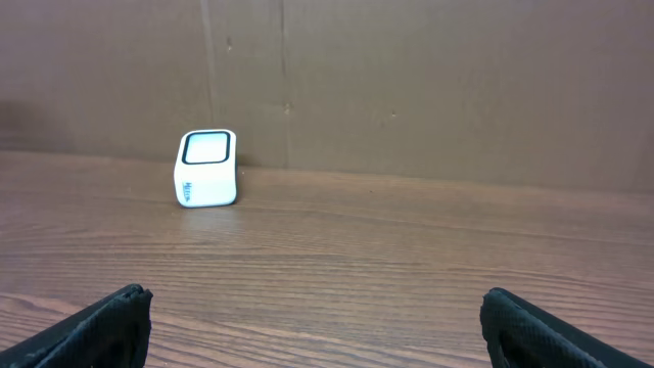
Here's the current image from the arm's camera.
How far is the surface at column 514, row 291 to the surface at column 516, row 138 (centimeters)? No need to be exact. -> 31cm.
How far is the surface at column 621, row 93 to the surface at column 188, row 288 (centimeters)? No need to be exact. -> 68cm.
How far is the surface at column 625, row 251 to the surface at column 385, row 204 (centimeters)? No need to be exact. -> 31cm.
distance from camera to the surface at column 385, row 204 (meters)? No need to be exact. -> 0.53m.
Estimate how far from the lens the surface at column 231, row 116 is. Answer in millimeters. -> 638mm.
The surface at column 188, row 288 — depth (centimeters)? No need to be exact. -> 36cm.
